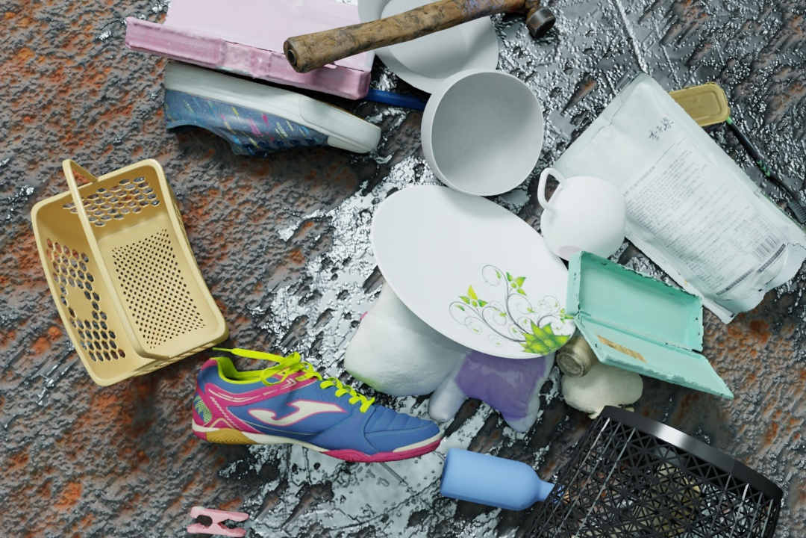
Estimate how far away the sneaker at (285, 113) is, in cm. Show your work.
Edge pixels: (164, 94), (374, 149)
Real size across the view ≈ 23.1 cm
Size in the image = sqrt((374 - 164)^2 + (149 - 94)^2) = 217 px
Focal length ≈ 680 px
Depth = focal length * real size / size in the image = 680 * 23.1 / 217 = 72.4 cm
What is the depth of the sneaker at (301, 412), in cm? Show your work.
Edge pixels: (193, 399), (443, 434)
Real size across the view ≈ 24.1 cm
Size in the image = sqrt((443 - 193)^2 + (434 - 399)^2) = 252 px
Depth = focal length * real size / size in the image = 680 * 24.1 / 252 = 65.0 cm
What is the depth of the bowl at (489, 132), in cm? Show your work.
Edge pixels: (482, 71), (482, 196)
Real size across the view ≈ 13.5 cm
Size in the image = 196 - 71 = 125 px
Depth = focal length * real size / size in the image = 680 * 13.5 / 125 = 73.4 cm
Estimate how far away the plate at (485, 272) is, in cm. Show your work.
Edge pixels: (379, 204), (573, 334)
Real size across the view ≈ 23.5 cm
Size in the image = sqrt((573 - 379)^2 + (334 - 204)^2) = 234 px
Depth = focal length * real size / size in the image = 680 * 23.5 / 234 = 68.3 cm
